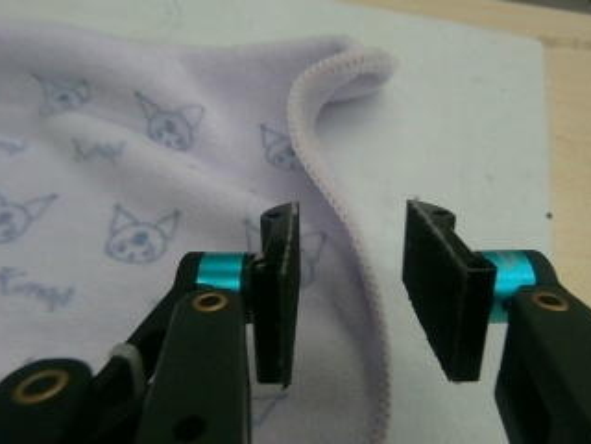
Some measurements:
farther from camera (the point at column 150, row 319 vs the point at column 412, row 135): point at column 412, row 135
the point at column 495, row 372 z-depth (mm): 103
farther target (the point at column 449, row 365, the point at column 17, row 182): point at column 17, row 182
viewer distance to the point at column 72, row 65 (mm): 175
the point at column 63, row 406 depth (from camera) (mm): 53
